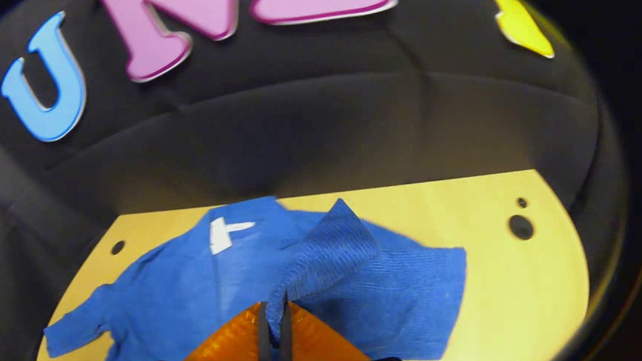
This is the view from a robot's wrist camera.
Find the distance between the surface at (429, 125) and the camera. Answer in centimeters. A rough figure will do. Approximately 30cm.
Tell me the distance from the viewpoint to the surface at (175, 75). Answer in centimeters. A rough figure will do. Approximately 24cm.
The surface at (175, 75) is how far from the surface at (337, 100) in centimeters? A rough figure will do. Approximately 21cm.
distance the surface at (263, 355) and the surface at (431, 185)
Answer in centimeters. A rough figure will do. Approximately 40cm.
